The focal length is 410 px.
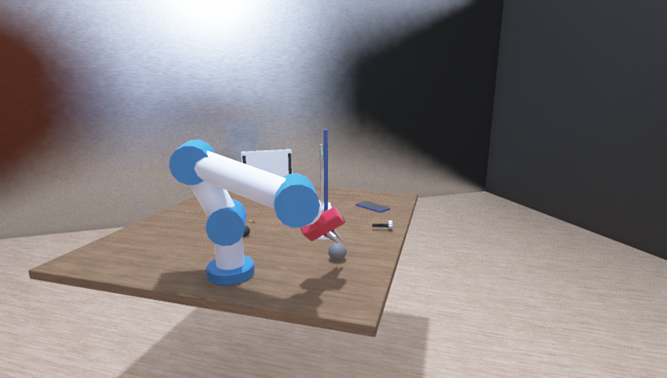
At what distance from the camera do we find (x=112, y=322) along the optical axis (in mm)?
2451

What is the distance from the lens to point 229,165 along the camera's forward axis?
3.257 ft

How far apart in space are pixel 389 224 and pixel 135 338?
5.620 feet

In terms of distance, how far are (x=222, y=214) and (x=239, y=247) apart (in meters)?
0.119

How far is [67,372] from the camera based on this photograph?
2.028 meters

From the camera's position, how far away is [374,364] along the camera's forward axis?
208.7 cm

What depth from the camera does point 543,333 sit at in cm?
233.9

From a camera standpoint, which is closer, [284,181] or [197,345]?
[284,181]

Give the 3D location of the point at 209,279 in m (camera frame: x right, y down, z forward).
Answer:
(-0.343, 0.252, 1.122)

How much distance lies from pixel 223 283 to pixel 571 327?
220.9cm

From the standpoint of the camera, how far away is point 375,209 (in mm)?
1742

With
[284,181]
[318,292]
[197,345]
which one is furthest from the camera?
[197,345]

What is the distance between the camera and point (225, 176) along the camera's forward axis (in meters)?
0.985

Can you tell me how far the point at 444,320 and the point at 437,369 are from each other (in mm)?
464

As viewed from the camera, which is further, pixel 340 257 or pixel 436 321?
pixel 436 321

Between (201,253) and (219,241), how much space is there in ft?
0.884

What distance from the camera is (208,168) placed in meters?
1.005

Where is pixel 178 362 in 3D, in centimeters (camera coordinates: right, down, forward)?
(-80.2, 89.9, 210.0)

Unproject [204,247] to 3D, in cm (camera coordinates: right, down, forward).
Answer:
(-43.2, 19.7, 136.1)

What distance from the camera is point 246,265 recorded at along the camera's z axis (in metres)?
1.147

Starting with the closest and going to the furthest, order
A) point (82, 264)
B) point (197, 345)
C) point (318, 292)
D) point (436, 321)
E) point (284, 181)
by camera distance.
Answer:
point (284, 181) → point (318, 292) → point (82, 264) → point (197, 345) → point (436, 321)

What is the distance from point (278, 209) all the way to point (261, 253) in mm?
460
